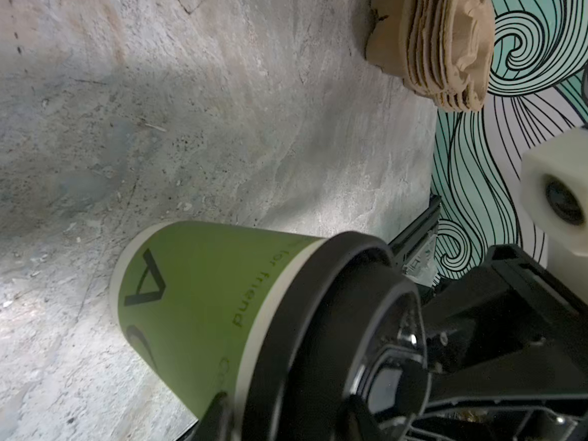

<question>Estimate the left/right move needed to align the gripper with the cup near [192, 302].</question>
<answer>I'd say 29 millimetres left.</answer>
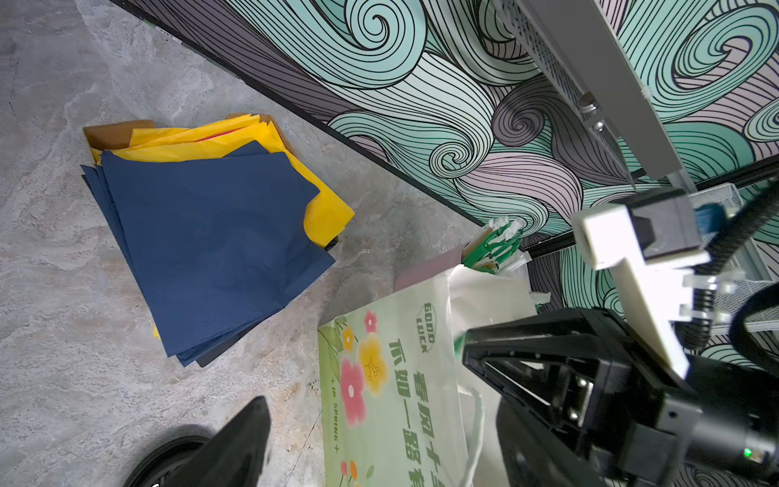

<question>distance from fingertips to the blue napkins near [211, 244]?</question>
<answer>Roughly 273 millimetres.</answer>
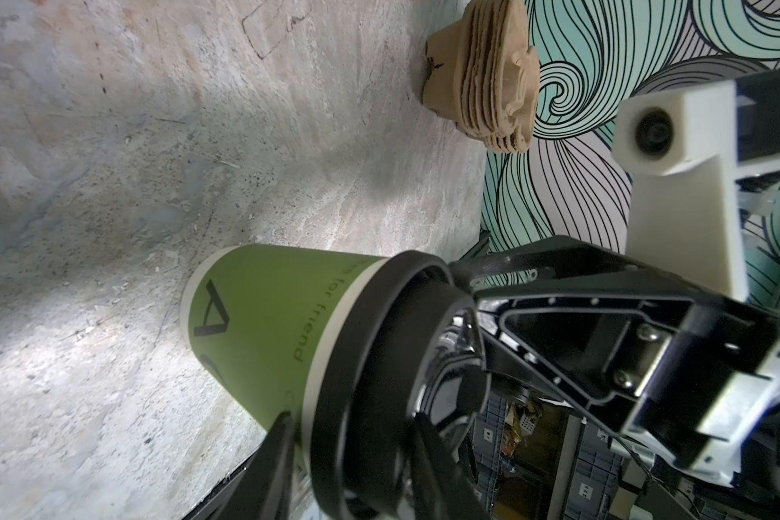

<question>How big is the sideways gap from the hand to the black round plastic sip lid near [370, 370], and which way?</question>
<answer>Just about 7 millimetres right.</answer>
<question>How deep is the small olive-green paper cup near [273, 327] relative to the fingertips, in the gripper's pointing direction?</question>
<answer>Estimated 23 millimetres.</answer>
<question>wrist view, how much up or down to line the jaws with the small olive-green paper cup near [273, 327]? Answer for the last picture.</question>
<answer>Moving 16 millimetres up aligns it.</answer>
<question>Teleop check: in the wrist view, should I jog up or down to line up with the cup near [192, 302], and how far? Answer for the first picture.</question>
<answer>It's 10 millimetres up.</answer>
